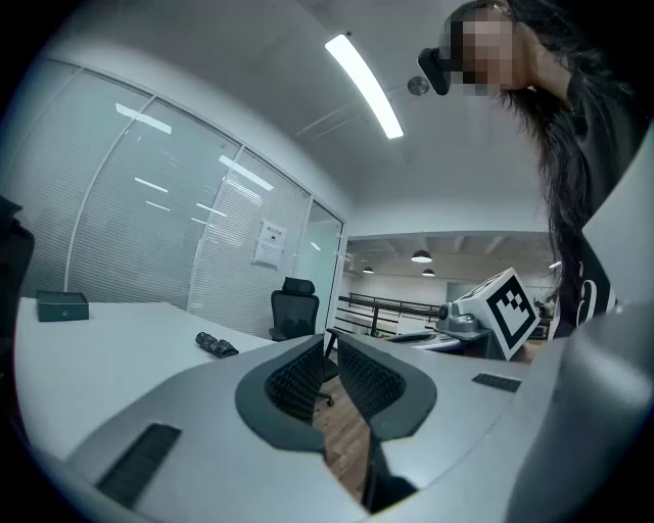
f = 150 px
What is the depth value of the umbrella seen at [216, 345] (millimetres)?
477 mm.
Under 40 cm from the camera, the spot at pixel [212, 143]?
No.
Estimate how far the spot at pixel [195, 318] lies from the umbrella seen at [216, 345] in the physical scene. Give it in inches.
20.5 in.
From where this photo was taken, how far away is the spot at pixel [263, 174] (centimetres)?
147.4 cm.
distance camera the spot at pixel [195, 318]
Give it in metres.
0.780 m.
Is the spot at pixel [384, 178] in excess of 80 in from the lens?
Yes.
